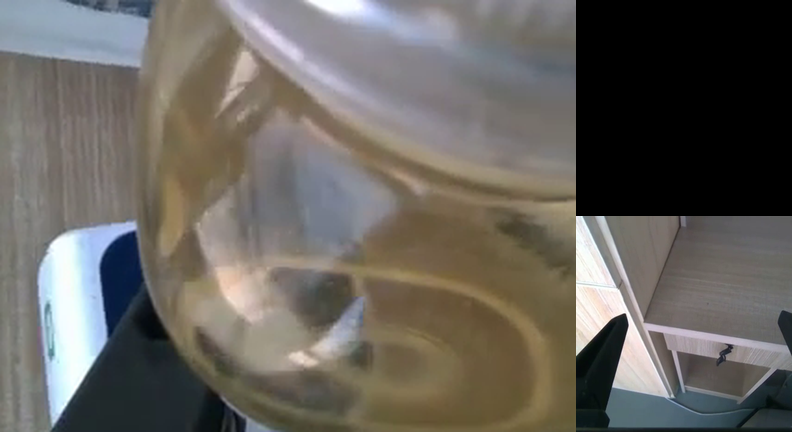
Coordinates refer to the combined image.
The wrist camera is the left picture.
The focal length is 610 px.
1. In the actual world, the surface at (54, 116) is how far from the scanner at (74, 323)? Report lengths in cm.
10.5 centimetres
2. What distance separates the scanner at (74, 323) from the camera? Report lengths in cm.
18.2 centimetres
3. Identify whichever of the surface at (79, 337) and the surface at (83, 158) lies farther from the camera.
the surface at (83, 158)
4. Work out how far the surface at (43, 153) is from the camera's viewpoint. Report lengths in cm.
24.7 centimetres
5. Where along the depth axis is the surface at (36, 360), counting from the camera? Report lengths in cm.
22.4 centimetres
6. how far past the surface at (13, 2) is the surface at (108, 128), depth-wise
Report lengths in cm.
5.8 centimetres
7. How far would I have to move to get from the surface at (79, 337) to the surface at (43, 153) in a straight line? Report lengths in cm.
9.6 centimetres
